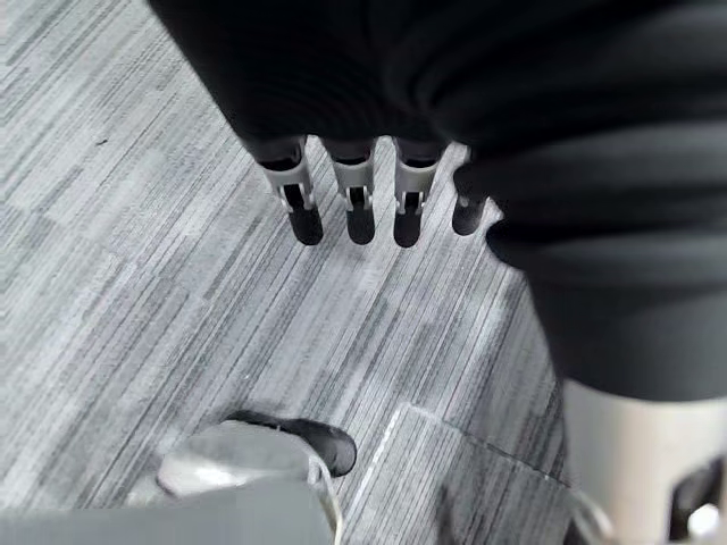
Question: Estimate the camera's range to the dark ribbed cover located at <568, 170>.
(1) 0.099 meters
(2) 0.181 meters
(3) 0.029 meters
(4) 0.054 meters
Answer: 4

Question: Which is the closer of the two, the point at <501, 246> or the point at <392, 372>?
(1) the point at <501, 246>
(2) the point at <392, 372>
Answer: 1

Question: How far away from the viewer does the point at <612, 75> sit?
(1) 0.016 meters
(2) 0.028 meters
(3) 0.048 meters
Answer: 3

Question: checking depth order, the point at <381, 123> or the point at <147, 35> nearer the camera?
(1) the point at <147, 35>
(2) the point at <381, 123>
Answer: 2

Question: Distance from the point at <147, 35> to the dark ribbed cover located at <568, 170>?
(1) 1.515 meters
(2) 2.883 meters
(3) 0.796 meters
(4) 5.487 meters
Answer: 3

